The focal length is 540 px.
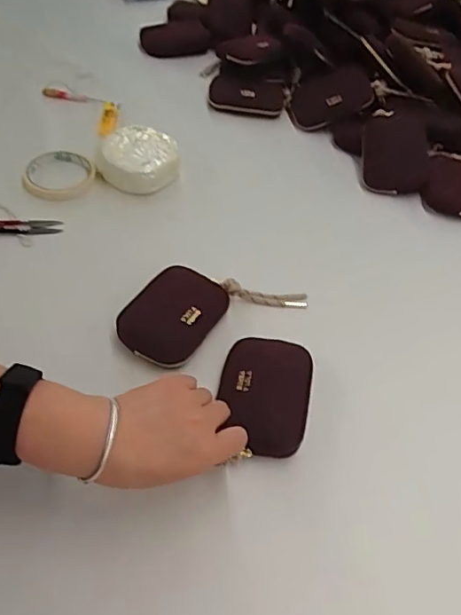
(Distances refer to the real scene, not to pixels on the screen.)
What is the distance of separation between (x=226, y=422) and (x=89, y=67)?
0.695m

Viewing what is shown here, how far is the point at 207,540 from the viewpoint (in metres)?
0.525

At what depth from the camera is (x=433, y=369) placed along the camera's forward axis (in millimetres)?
608

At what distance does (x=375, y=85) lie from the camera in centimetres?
82.8

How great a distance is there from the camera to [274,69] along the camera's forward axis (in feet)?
2.922

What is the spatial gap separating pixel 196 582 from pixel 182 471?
0.647 feet

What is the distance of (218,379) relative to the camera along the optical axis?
1.723 feet

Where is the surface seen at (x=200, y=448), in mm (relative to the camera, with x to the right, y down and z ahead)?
(-22, 104, 398)

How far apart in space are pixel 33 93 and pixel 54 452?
62.8cm

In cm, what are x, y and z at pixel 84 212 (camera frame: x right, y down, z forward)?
(-18.3, -11.9, 67.6)

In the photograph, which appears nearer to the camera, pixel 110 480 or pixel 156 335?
pixel 110 480

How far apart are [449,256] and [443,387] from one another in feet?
0.714

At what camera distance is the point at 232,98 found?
84.9 centimetres

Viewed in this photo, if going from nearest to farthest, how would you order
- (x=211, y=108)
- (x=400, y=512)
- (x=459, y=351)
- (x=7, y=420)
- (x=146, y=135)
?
(x=7, y=420) → (x=400, y=512) → (x=459, y=351) → (x=146, y=135) → (x=211, y=108)

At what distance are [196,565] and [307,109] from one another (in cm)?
66.1

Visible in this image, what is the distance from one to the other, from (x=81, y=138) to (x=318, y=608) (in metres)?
0.711

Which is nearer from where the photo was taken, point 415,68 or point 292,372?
point 292,372

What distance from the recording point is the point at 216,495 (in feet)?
1.723

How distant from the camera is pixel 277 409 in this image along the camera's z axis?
1.617ft

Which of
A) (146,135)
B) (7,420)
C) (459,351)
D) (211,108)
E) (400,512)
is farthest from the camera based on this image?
(211,108)

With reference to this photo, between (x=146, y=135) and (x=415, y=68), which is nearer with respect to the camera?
(x=146, y=135)

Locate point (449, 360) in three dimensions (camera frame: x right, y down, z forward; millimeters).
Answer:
(251, 61, 628)

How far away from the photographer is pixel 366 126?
2.636 feet
